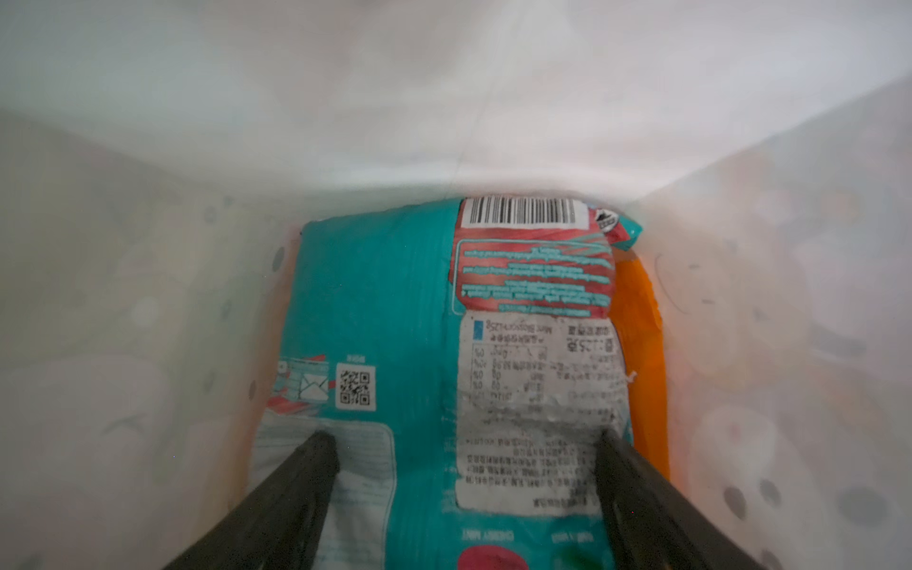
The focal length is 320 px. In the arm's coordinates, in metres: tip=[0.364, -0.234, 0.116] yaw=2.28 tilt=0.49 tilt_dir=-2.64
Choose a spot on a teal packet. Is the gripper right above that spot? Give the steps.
Teal packet: pixel (451, 359)
Where the gripper would land: (458, 455)
Gap right in the picture ~ -0.004 m
Gap up in the picture ~ 0.028 m
Picture right, in the arm's axes = (cos(yaw), sin(yaw)) = (cos(2.28), sin(2.28)) = (-0.651, 0.759)
Picture up, in the arm's axes = (-sin(yaw), cos(yaw)) = (-0.759, -0.651)
Move = gap right * picture right + gap up * picture up = -0.004 * (-0.651, 0.759) + 0.028 * (-0.759, -0.651) = (-0.019, -0.021) m
Target = tip + move = (0.364, -0.234) + (-0.019, -0.021) = (0.345, -0.255) m
Distance to move = sqrt((-0.019)**2 + (-0.021)**2) = 0.028 m
Lined up (within 0.02 m)? 0.028 >= 0.02, so no
